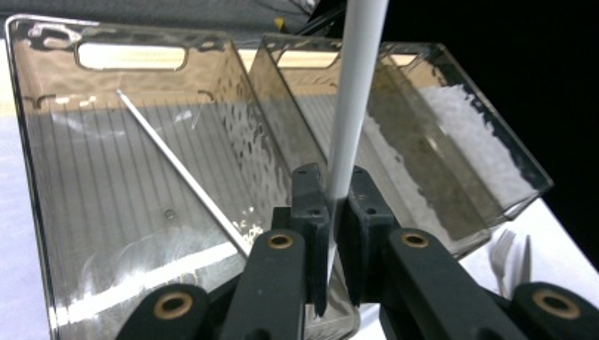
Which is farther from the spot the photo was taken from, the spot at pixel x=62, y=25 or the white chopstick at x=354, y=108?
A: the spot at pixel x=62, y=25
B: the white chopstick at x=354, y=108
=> A: the spot at pixel x=62, y=25
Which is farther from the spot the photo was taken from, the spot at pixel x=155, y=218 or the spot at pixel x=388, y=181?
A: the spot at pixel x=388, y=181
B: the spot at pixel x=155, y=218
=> A: the spot at pixel x=388, y=181
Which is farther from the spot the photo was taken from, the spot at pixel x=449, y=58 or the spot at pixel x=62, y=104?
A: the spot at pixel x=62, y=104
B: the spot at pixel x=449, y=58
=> B: the spot at pixel x=449, y=58
